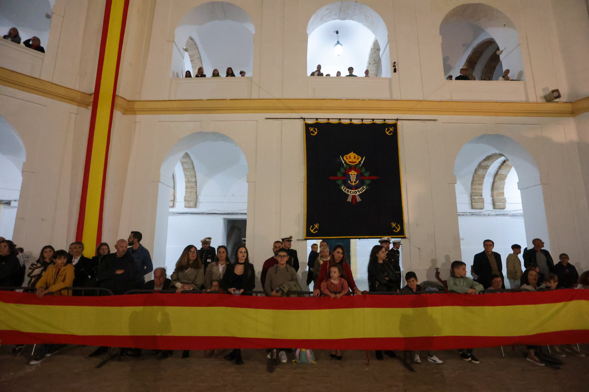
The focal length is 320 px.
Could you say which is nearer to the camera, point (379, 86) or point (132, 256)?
point (132, 256)

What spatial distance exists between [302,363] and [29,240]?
5.67 m

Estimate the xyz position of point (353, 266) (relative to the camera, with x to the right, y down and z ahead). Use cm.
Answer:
(203, 242, 1102)

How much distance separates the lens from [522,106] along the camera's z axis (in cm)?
738

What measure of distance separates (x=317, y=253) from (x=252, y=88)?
13.7 ft

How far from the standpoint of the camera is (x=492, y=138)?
298 inches

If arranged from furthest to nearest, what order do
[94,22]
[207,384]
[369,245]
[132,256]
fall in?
[369,245]
[94,22]
[132,256]
[207,384]

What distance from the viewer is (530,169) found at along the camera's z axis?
742 centimetres

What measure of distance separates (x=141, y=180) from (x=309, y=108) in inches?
160

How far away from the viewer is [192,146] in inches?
309

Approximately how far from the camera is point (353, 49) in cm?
1081

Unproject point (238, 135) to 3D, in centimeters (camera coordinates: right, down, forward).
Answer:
(-129, -139, 732)

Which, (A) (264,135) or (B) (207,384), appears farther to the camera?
(A) (264,135)

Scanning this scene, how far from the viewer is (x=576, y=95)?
292 inches

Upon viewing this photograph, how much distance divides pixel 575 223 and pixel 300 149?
6.10 metres

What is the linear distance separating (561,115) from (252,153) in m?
7.12

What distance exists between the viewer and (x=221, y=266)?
4.57 m

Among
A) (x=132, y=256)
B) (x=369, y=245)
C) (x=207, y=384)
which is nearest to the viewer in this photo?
(x=207, y=384)

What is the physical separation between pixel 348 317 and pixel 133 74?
712 centimetres

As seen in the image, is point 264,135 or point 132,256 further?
point 264,135

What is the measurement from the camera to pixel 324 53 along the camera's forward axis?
36.3 feet

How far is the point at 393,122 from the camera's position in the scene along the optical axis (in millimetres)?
7324

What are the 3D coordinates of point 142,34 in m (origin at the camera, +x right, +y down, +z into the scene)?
(-3.68, -3.91, 7.80)
